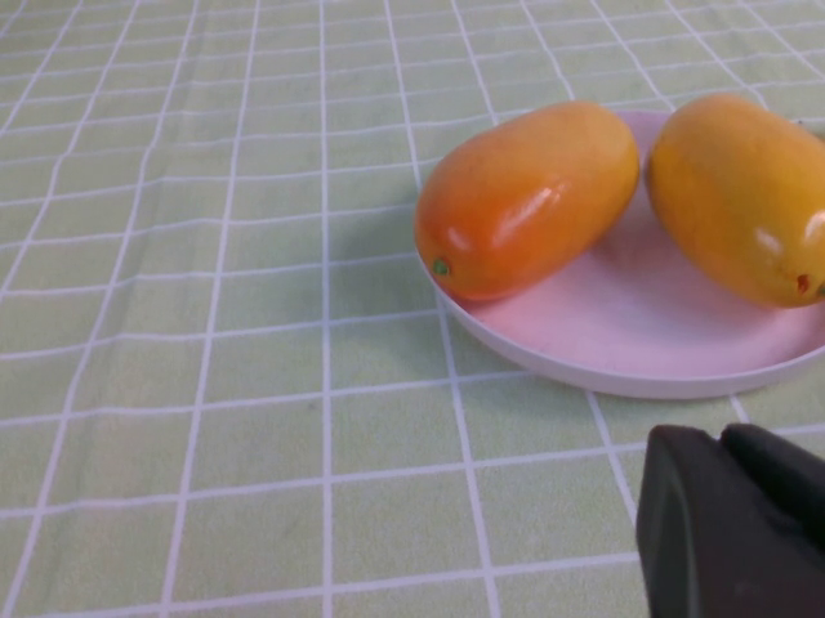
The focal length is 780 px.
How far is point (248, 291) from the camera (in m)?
0.343
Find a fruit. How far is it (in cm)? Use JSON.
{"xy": [520, 200], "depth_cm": 28.5}
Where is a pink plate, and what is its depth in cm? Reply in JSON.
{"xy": [628, 322], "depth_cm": 30.7}
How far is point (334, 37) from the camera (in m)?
0.542
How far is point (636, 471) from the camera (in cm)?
25.6
